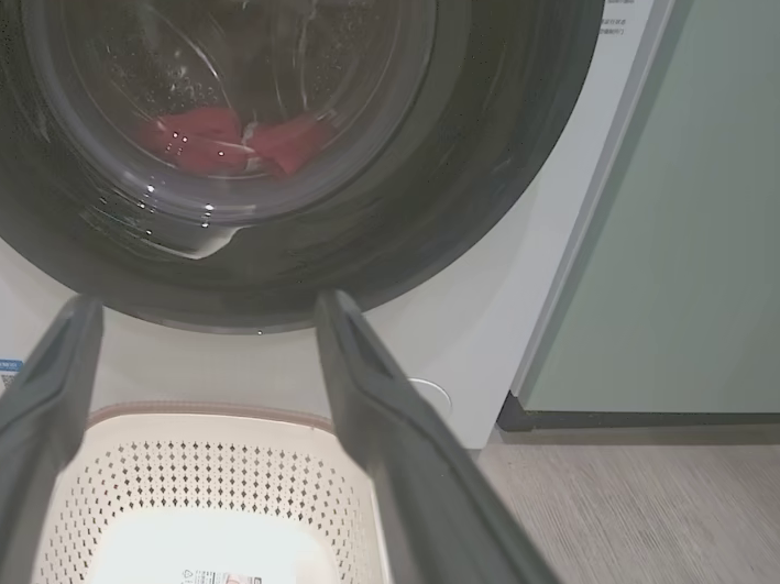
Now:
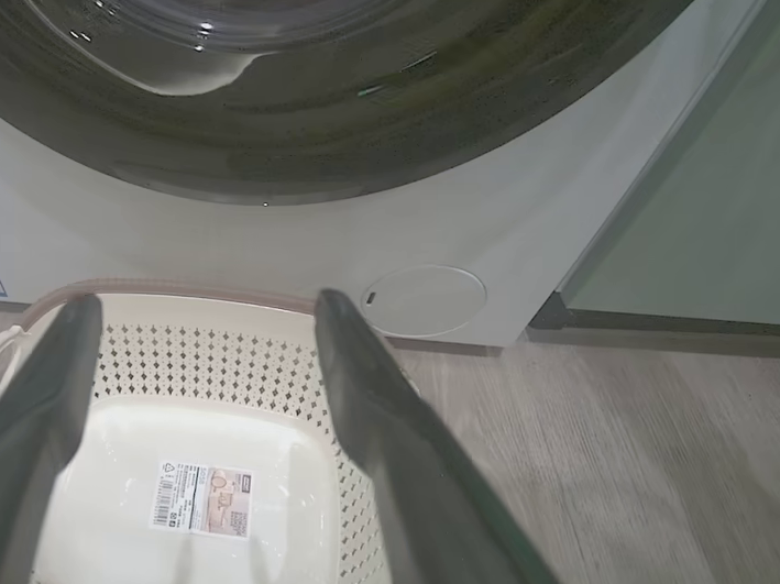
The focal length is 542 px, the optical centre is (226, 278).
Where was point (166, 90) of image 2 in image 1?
[176, 254]
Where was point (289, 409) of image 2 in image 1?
[293, 514]
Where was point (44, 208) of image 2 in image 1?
hidden
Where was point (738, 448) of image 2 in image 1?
[704, 529]
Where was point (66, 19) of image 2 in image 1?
[106, 212]
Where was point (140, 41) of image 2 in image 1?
[158, 223]
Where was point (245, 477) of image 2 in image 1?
[257, 580]
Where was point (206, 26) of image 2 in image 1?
[208, 208]
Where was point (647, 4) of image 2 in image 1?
[507, 186]
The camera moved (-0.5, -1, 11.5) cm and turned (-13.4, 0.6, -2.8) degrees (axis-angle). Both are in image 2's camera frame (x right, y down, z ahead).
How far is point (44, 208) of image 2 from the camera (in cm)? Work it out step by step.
Same point in image 1: hidden, so can't triangulate
Depth: about 49.6 cm
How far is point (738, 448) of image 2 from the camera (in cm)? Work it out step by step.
Same point in image 1: (704, 529)
Lens distortion: too large to triangulate
Depth: about 55.2 cm
